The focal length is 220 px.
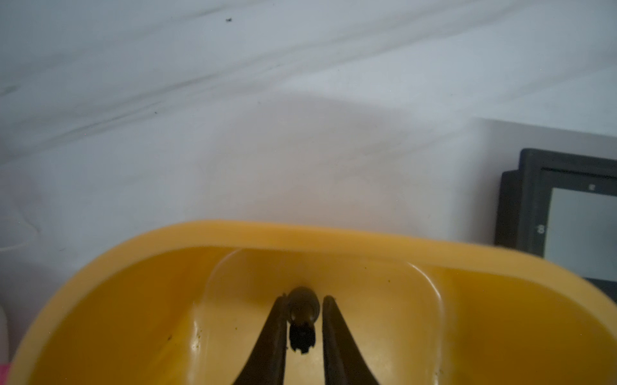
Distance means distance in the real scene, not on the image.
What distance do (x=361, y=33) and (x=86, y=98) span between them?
6.00 inches

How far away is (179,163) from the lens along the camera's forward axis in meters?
0.116

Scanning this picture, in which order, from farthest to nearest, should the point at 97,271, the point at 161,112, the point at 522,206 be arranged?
the point at 161,112 → the point at 522,206 → the point at 97,271

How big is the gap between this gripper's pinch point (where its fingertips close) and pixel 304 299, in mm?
14

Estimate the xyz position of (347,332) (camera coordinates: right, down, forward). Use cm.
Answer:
(1.4, 4.5, 7.2)

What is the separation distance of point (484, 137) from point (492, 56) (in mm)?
42

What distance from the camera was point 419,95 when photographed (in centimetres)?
11.8

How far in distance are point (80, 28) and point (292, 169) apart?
135 mm

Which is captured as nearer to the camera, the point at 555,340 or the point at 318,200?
the point at 555,340

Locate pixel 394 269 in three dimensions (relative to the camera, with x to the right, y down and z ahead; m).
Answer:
(0.046, 0.040, 0.112)

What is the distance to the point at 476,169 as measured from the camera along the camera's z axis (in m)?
0.117

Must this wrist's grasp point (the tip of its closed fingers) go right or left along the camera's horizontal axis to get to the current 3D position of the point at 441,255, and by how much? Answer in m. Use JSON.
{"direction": "right", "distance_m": 0.033}

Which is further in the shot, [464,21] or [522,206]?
[464,21]

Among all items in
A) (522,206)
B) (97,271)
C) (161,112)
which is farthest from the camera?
(161,112)

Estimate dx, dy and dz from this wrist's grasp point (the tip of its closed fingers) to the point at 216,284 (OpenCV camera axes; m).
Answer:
(-0.045, -0.004, 0.018)

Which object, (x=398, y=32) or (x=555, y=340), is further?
(x=398, y=32)

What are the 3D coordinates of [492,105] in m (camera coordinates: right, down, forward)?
(0.102, -0.042, 0.118)

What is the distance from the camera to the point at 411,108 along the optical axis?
0.118 meters

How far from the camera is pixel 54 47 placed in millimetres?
116

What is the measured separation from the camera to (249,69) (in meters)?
0.117

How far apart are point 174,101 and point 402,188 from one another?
0.429 ft

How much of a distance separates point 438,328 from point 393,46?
0.142 metres

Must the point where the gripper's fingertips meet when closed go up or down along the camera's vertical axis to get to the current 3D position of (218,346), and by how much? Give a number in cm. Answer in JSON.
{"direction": "down", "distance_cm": 2.6}

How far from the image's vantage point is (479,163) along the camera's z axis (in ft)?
0.384

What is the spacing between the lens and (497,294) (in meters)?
0.083

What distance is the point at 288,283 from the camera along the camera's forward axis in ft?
0.370

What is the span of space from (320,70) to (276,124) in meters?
0.036
